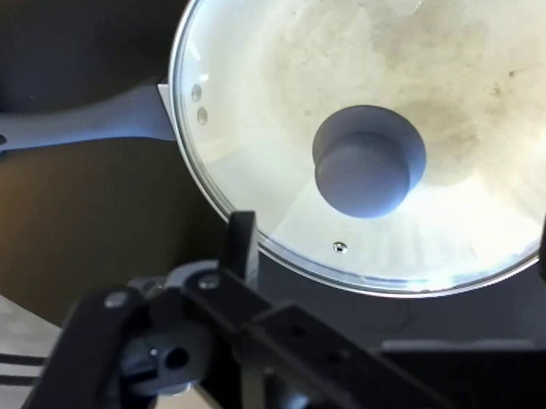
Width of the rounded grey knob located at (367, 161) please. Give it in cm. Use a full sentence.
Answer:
The width across the rounded grey knob located at (367, 161) works out to 6.4 centimetres.
